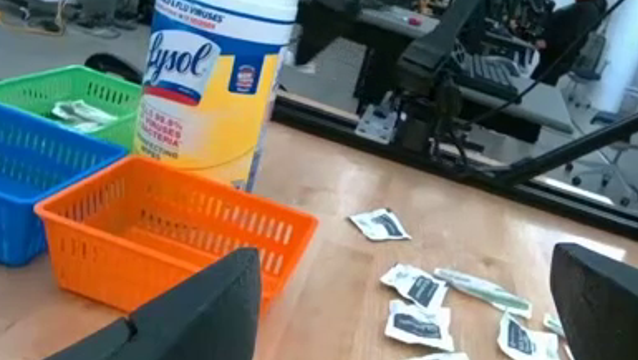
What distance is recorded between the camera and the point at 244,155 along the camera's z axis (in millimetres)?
424

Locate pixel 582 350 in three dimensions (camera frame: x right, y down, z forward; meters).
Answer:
(0.046, 0.030, 0.091)

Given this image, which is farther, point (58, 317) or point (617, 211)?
point (617, 211)

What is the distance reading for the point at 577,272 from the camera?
9.3 centimetres

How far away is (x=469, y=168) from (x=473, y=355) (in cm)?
39.2

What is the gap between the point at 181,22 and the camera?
376 mm

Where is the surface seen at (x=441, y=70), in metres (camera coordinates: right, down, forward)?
(0.163, -0.145, 0.700)

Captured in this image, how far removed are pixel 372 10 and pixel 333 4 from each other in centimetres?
65.8

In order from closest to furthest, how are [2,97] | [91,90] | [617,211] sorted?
[2,97] → [91,90] → [617,211]

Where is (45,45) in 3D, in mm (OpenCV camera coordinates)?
(-1558, -769, 3142)

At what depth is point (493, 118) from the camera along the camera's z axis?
106.4 cm

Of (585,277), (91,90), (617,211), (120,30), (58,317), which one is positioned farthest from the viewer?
(120,30)

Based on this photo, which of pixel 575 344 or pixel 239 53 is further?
pixel 239 53

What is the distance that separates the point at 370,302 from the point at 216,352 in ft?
1.129

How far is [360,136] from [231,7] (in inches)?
15.85

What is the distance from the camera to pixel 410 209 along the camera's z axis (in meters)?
0.601

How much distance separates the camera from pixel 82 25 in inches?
146.57

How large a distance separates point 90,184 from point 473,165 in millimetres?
545

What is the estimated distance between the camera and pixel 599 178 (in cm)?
334.6

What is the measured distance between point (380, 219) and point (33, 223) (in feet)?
1.054

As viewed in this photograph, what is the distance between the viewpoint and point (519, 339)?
0.416 m

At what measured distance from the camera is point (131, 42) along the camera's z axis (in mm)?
3658

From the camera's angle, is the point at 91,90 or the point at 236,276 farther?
the point at 91,90
